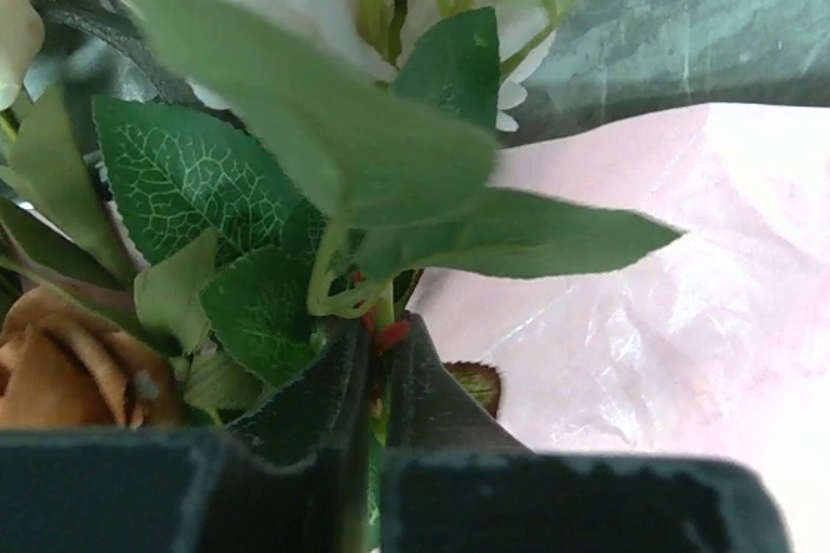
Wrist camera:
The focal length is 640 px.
Does the right side of the frame lie nearer to the rust rose seen at column 67, row 374 than the left side does?
no
To move the crinkled pink paper seen at column 814, row 347 farther from the frame's centre, would a left or right pan of the camera help?
left
